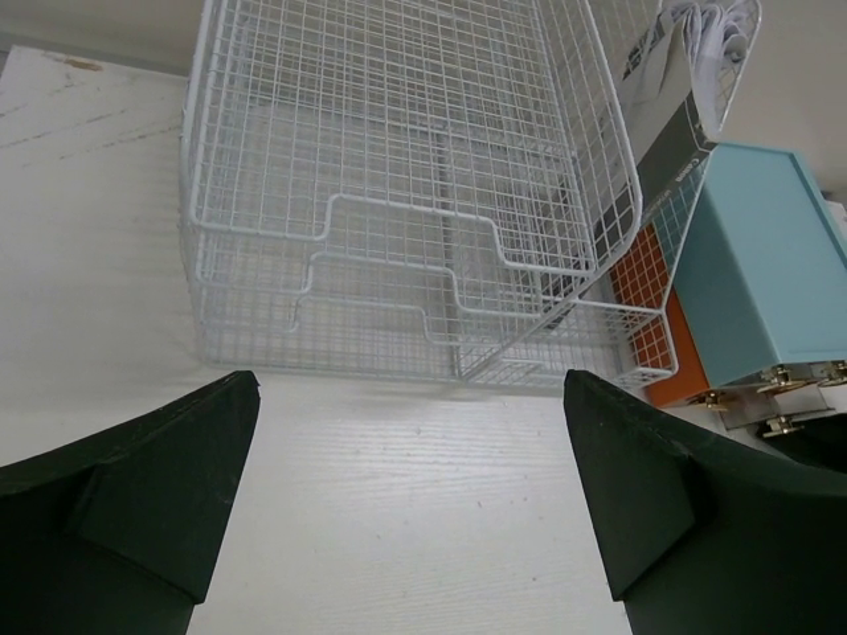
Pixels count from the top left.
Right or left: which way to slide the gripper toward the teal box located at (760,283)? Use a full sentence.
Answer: To center on the teal box located at (760,283), the arm must translate right.
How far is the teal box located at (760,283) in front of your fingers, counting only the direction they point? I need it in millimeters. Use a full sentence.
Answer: In the pointing direction, the distance still to close between the jaws and the teal box located at (760,283) is 217 mm.
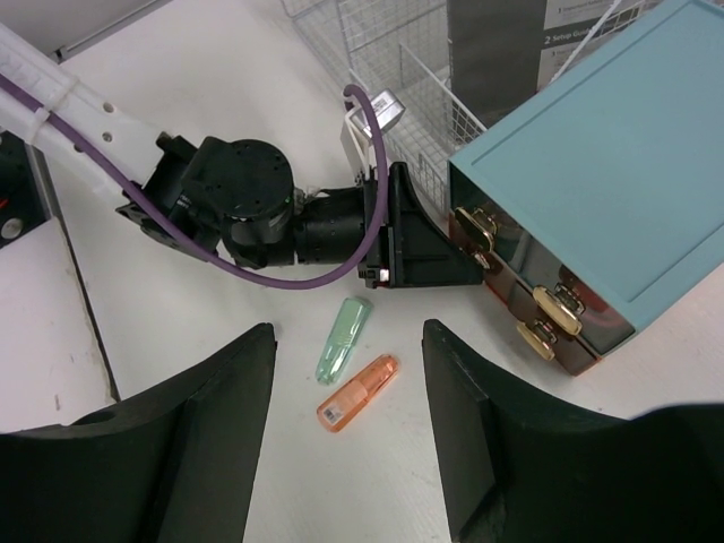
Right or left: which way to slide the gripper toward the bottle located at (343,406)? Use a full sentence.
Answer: To center on the bottle located at (343,406), the arm must translate left.
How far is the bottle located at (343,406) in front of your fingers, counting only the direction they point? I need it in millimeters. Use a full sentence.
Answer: In the pointing direction, the distance still to close between the jaws and the bottle located at (343,406) is 81 mm.
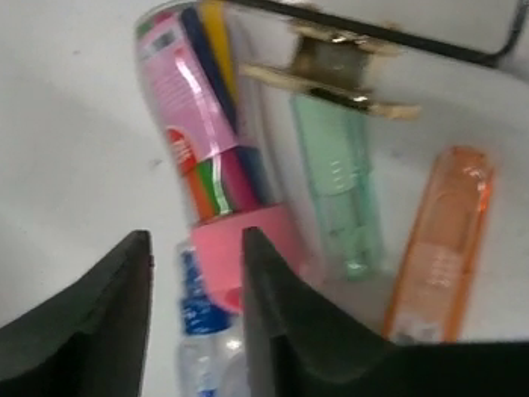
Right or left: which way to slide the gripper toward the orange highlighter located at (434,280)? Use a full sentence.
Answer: To center on the orange highlighter located at (434,280), the arm must translate right.
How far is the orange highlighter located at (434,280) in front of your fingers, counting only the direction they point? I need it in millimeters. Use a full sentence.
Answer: In the pointing direction, the distance still to close between the jaws and the orange highlighter located at (434,280) is 26 mm.
